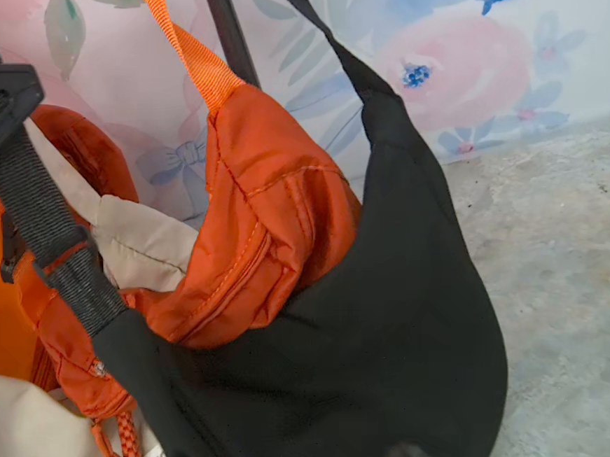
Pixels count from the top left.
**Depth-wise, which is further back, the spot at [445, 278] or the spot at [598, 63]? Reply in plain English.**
Of the spot at [445, 278] and the spot at [598, 63], the one farther from the camera is the spot at [598, 63].

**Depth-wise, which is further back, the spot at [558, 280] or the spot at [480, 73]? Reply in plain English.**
Of the spot at [558, 280] and the spot at [480, 73], the one farther from the camera is the spot at [480, 73].

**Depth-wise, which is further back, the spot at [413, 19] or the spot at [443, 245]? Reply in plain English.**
Of the spot at [413, 19] and the spot at [443, 245], the one farther from the camera is the spot at [413, 19].

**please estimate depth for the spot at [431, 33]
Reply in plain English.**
In camera coordinates, the spot at [431, 33] has a depth of 19.1 inches.

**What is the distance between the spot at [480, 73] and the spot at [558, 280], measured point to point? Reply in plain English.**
The real-world distance between the spot at [480, 73] and the spot at [558, 280] is approximately 7.8 inches.

